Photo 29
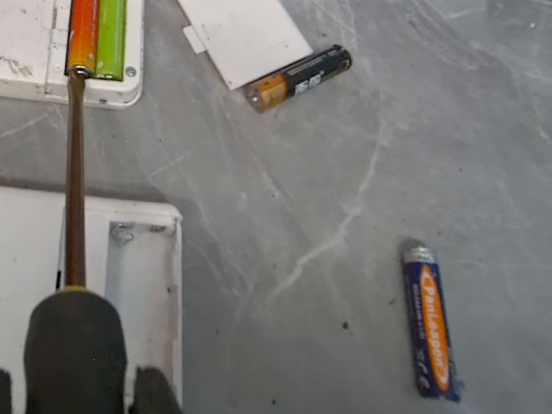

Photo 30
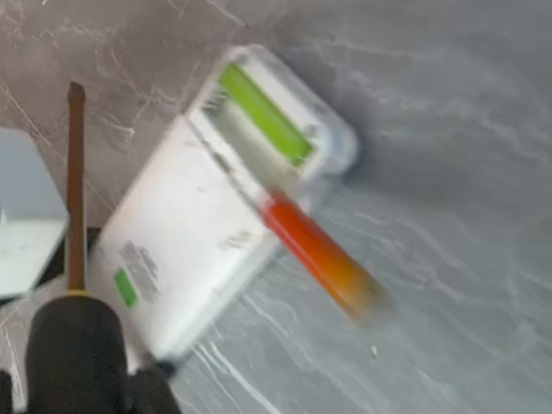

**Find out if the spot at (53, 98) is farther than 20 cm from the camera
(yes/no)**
Yes

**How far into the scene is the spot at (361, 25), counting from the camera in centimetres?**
~18.9 cm

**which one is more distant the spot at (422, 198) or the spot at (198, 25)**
The spot at (198, 25)

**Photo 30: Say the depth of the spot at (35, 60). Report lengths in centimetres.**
~29.4 cm

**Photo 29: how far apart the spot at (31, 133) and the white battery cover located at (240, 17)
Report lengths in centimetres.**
~9.6 cm

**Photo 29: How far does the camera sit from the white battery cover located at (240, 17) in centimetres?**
~21.8 cm

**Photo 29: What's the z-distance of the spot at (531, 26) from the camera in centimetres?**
~27.6 cm

